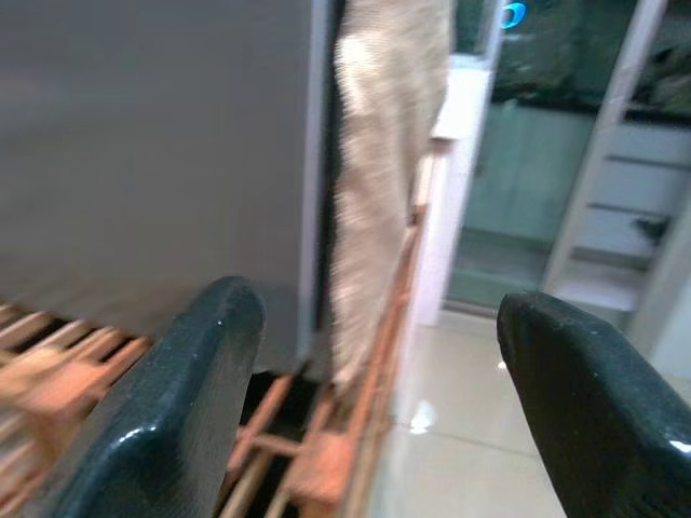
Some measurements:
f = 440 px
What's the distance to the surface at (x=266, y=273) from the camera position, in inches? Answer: 11.3in
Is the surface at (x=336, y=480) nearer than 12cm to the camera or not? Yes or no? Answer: no
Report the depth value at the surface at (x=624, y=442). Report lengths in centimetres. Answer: 5.9cm
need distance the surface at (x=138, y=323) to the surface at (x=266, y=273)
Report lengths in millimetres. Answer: 137mm
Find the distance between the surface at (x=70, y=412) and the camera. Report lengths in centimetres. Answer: 32.3cm
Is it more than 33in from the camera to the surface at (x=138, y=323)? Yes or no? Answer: no
